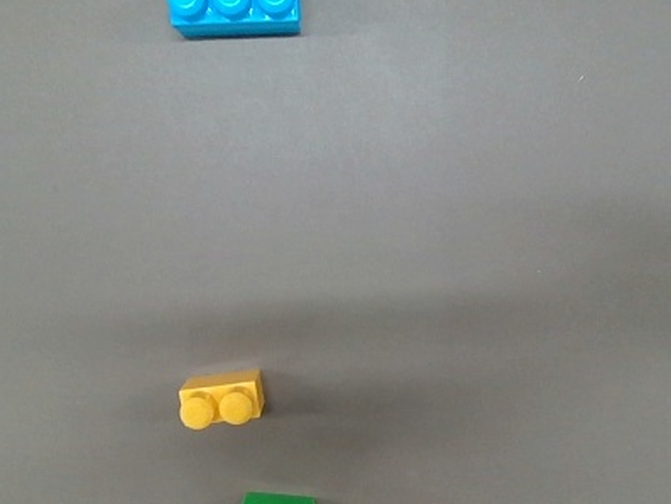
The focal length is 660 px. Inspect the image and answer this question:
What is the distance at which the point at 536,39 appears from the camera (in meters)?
0.526

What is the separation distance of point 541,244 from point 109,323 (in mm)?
368

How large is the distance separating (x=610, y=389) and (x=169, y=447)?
386 mm

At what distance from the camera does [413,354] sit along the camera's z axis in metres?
0.554

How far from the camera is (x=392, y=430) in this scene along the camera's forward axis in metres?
0.562

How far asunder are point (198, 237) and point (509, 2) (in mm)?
308

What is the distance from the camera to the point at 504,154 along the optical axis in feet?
1.759

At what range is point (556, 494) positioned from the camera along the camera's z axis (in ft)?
1.876

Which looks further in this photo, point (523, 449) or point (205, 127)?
point (523, 449)

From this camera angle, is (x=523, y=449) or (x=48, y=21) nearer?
(x=48, y=21)

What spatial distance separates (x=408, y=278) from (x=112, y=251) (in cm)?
24.6

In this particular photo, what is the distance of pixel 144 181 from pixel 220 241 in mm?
77

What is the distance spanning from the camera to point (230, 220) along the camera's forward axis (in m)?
0.538

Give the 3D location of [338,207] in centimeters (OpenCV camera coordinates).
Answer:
(0.3, -3.6, 53.8)

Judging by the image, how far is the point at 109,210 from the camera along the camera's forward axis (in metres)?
0.535

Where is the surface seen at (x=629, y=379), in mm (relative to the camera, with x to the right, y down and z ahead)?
(254, 110, 561)

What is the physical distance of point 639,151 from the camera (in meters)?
0.538

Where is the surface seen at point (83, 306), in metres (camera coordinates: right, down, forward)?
(-0.212, 0.046, 0.544)

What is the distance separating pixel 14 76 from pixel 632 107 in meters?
0.493

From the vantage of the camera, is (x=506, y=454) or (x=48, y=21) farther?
(x=506, y=454)

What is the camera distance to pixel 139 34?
51.9 cm
